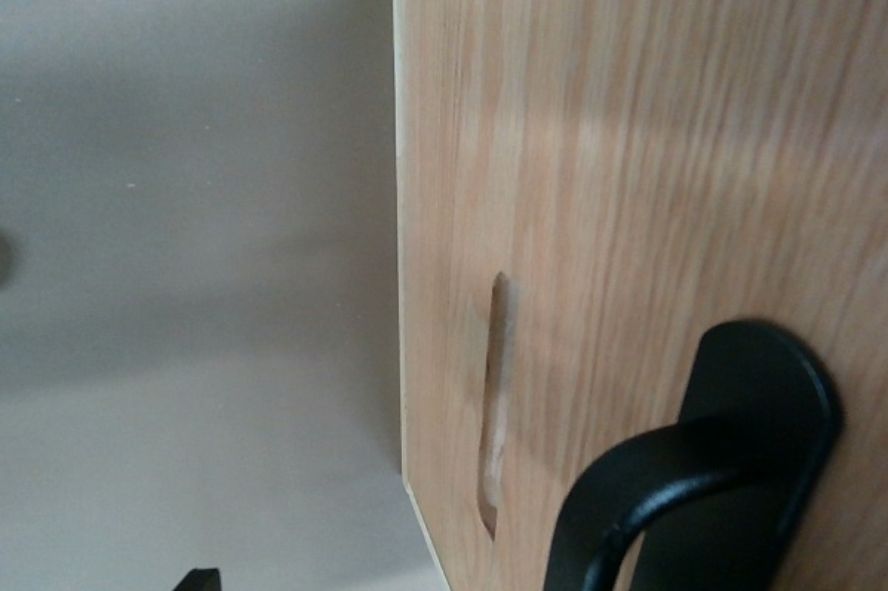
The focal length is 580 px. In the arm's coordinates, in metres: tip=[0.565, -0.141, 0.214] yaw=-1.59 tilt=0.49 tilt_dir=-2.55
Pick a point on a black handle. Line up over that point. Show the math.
Black handle: at (691, 488)
Spot straight below the gripper: (300, 271)
Gap right in the image ≈ 0.043 m
Gap up in the image ≈ 0.061 m, ignoring height (the point only appears below the landing spot because of the viewpoint)
Image right, in the arm's axes = (cos(yaw), sin(yaw)) = (cos(-1.59), sin(-1.59)) = (-0.019, -1.000)
Image up, in the arm's axes = (-sin(yaw), cos(yaw)) = (1.000, -0.019)
Move = gap right * image right + gap up * image up = 0.043 * (-0.019, -1.000) + 0.061 * (1.000, -0.019) = (0.060, -0.044) m
Target = tip + move = (0.565, -0.141) + (0.060, -0.044) = (0.625, -0.185) m
Length of the move = sqrt(0.060^2 + (-0.044)^2) = 0.074 m
Lined up before the move (within 0.02 m)? 0.074 >= 0.02, so no
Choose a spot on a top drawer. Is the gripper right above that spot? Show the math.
Top drawer: at (648, 222)
Spot straight below the gripper: (300, 271)
Gap right in the image ≈ 0.062 m
Gap up in the image ≈ 0.089 m
Image right, in the arm's axes = (cos(yaw), sin(yaw)) = (cos(-1.59), sin(-1.59)) = (-0.019, -1.000)
Image up, in the arm's axes = (-sin(yaw), cos(yaw)) = (1.000, -0.019)
Move = gap right * image right + gap up * image up = 0.062 * (-0.019, -1.000) + 0.089 * (1.000, -0.019) = (0.088, -0.064) m
Target = tip + move = (0.565, -0.141) + (0.088, -0.064) = (0.653, -0.205) m
Length of the move = sqrt(0.088^2 + (-0.064)^2) = 0.109 m
Lined up (within 0.02 m)? 0.109 >= 0.02, so no
